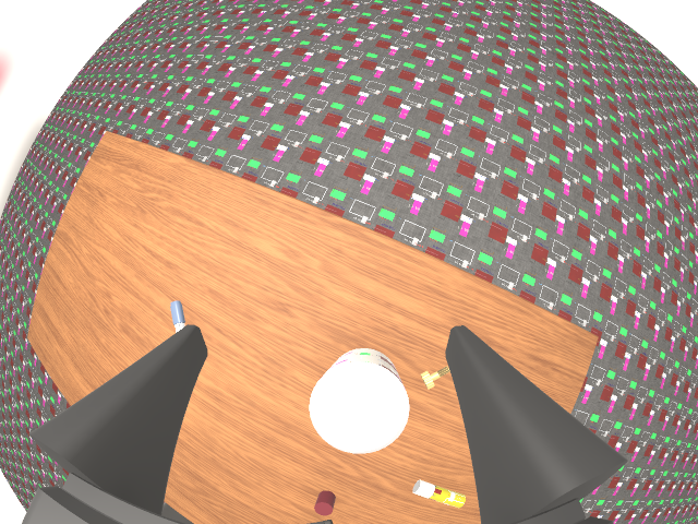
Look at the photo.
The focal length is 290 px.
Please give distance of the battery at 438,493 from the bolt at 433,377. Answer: approx. 146 mm
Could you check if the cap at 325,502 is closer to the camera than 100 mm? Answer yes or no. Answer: no
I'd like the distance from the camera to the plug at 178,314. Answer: approx. 318 mm
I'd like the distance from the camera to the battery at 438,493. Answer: approx. 248 mm
